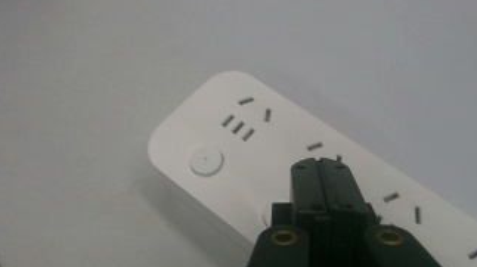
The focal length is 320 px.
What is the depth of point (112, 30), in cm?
21.6
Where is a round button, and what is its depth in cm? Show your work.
Pixel: (206, 158)
Edges: (191, 161), (223, 161)
Apparent size = 223 - 191 = 32 px
Physical size ≈ 1.5 cm
Distance from the camera = focal length × physical size / apparent size = 320 × 1.5 / 32 = 15.0 cm
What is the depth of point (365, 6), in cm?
24.0
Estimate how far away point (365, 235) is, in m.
0.073
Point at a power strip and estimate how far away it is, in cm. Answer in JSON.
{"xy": [228, 145], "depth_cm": 15.2}
